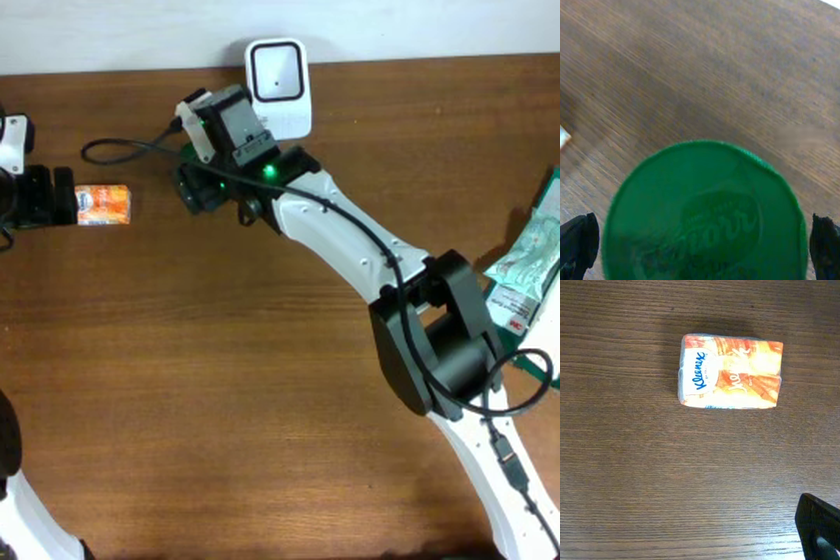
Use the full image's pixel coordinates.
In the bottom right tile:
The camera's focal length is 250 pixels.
Right now, the orange Kleenex pack at pixel column 730, row 372 is 12.4 cm from the gripper tips.
